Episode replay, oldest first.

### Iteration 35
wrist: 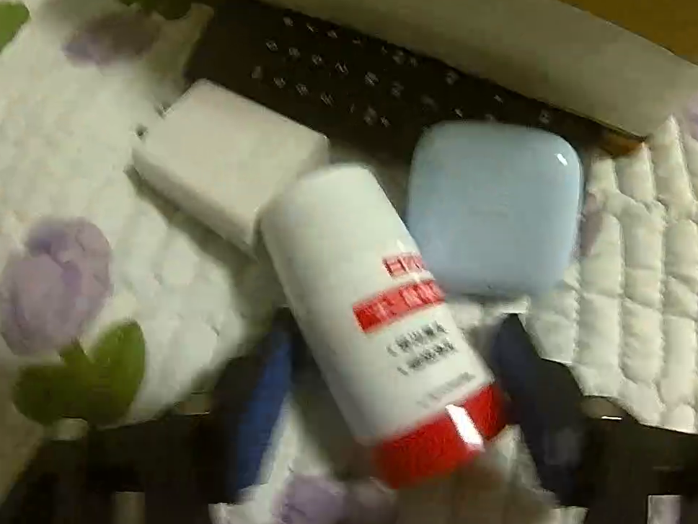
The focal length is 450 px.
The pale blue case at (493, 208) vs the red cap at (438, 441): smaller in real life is the red cap.
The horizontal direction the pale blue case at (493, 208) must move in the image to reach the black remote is left.
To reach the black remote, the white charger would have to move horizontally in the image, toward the right.
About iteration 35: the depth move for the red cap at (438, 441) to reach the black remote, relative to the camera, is farther

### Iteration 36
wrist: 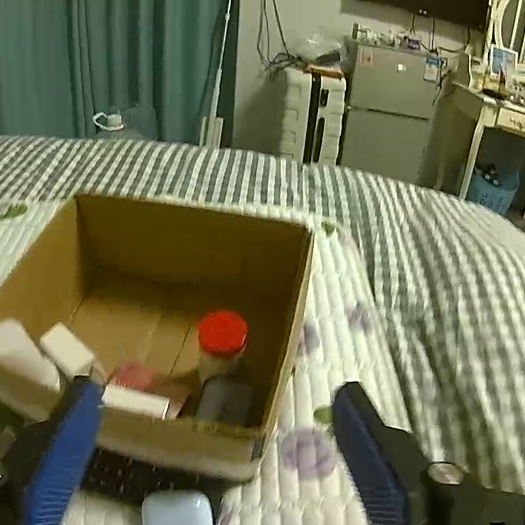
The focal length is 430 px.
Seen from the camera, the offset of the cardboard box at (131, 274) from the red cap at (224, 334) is 9.6cm to the left, 4.4cm up and 13.0cm forward.
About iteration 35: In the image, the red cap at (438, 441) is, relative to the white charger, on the right.
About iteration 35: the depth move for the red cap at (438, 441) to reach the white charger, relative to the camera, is farther
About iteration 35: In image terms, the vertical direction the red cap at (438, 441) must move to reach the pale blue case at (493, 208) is up.
